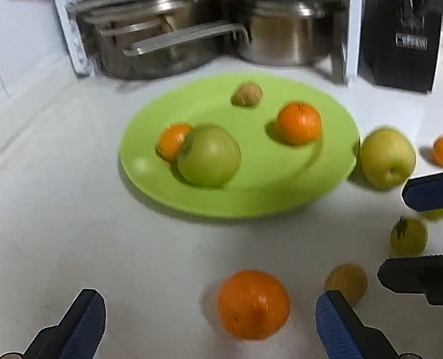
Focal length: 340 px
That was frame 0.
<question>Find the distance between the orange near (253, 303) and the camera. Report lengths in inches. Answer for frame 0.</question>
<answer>The orange near (253, 303) sits about 7 inches away.</answer>
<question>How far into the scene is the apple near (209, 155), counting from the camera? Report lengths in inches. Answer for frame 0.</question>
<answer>It's about 10 inches away.</answer>
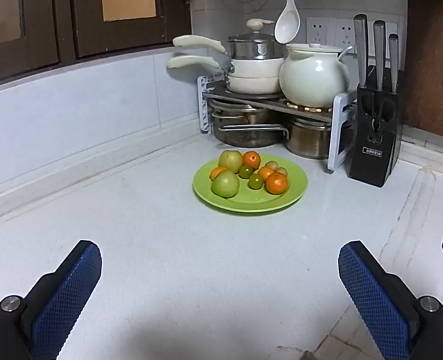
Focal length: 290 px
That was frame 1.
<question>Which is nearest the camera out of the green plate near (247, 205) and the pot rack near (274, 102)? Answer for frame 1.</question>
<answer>the green plate</answer>
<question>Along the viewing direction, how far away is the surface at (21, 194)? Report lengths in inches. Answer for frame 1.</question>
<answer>About 20 inches from the camera.</answer>
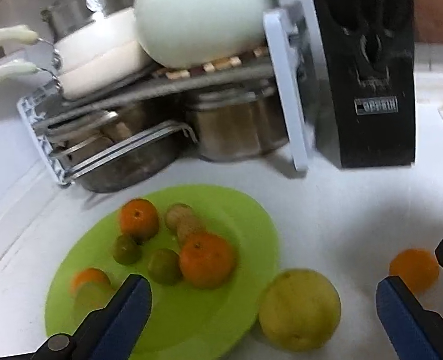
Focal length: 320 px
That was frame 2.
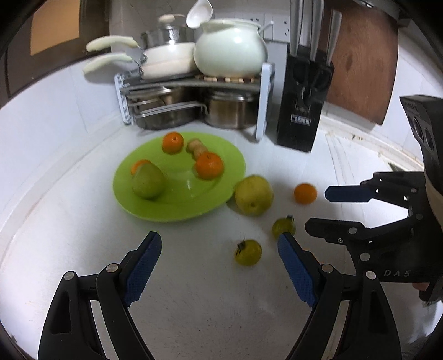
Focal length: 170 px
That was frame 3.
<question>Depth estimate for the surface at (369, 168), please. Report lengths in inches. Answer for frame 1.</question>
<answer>The depth is 21 inches.</answer>
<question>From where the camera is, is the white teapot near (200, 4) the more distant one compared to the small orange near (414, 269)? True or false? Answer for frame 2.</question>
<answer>True.</answer>
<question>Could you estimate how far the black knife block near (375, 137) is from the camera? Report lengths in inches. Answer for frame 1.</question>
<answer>Roughly 20 inches.</answer>
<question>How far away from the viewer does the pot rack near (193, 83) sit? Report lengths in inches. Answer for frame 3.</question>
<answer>Maybe 12 inches.</answer>
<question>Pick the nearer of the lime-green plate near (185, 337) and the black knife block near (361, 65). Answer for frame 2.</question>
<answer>The lime-green plate is in front.</answer>
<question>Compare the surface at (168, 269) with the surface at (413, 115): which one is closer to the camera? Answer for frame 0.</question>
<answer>That would be the surface at (168, 269).</answer>
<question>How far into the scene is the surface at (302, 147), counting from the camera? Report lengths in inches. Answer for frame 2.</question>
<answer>12 inches from the camera.</answer>
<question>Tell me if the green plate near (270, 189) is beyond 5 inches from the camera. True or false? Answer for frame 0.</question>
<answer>True.</answer>
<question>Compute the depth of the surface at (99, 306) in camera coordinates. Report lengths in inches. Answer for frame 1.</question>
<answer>13 inches from the camera.</answer>
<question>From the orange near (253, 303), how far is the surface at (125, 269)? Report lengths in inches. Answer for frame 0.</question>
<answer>Somewhere around 4 inches.</answer>
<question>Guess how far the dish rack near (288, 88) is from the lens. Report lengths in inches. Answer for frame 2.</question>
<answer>I'd say 10 inches.</answer>
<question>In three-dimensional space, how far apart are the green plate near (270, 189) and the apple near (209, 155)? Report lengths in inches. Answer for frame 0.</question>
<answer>Somewhere around 2 inches.</answer>
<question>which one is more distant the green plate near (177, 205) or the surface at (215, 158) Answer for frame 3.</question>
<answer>The surface at (215, 158), by depth.</answer>
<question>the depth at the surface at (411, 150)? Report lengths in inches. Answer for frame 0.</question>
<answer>I'd say 10 inches.</answer>
